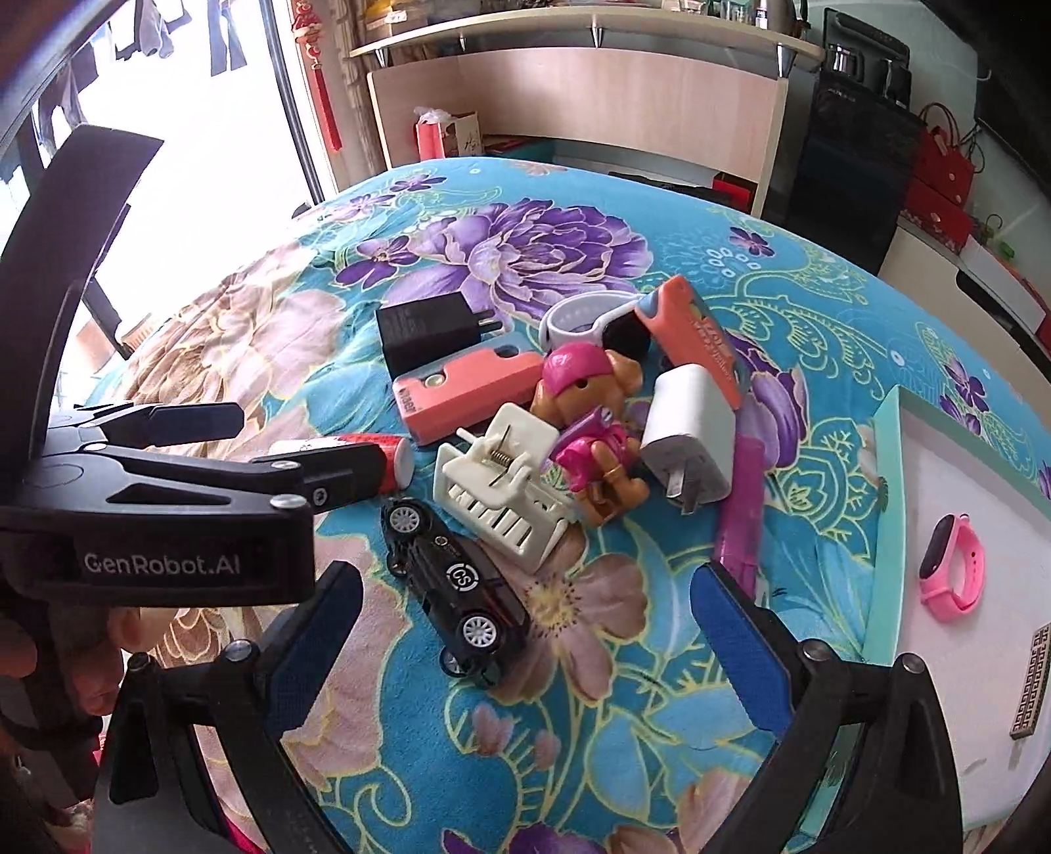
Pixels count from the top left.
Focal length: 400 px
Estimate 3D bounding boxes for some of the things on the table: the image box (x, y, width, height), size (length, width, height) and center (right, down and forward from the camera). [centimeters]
- white power adapter: [641, 364, 95, 150]; [5.4, 4.0, 3.6]; [6.6, 0.7, 15.4] cm

